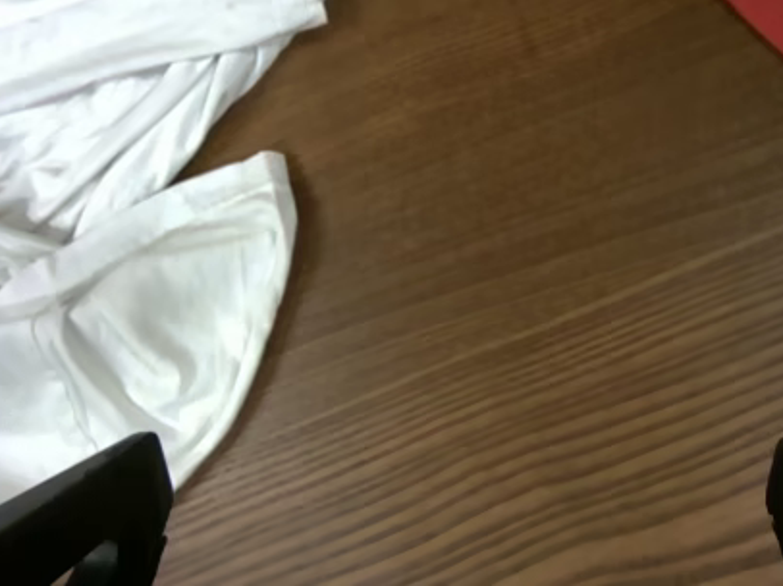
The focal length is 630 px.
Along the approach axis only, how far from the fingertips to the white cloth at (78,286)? approx. 218 millimetres
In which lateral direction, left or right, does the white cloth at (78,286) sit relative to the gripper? left
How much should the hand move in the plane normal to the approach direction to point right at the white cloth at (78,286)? 218 millimetres left, then 91 millimetres down
